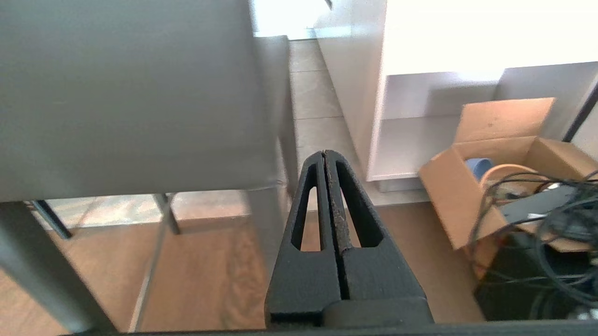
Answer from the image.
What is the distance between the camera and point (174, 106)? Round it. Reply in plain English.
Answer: Point (174, 106) has a depth from the camera of 10 in.
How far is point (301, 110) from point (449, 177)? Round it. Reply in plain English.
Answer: The vector from point (301, 110) to point (449, 177) has a length of 35 in.
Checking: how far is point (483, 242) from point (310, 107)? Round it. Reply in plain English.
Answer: Measured point to point, point (483, 242) and point (310, 107) are 42 in apart.
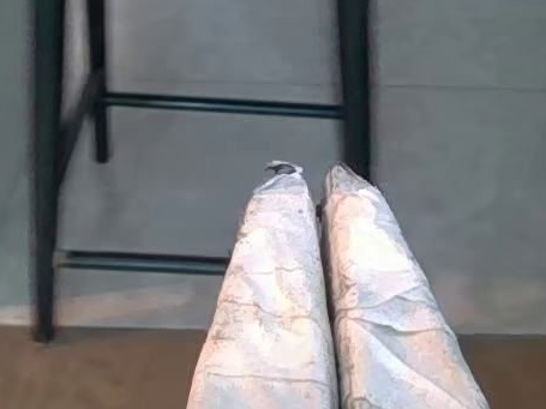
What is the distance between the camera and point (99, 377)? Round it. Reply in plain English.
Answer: Point (99, 377) has a depth from the camera of 37 in.
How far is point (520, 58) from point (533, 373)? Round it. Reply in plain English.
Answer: The vector from point (520, 58) to point (533, 373) has a length of 32 in.
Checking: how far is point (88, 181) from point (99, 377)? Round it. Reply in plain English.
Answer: Measured point to point, point (88, 181) and point (99, 377) are 15 in apart.
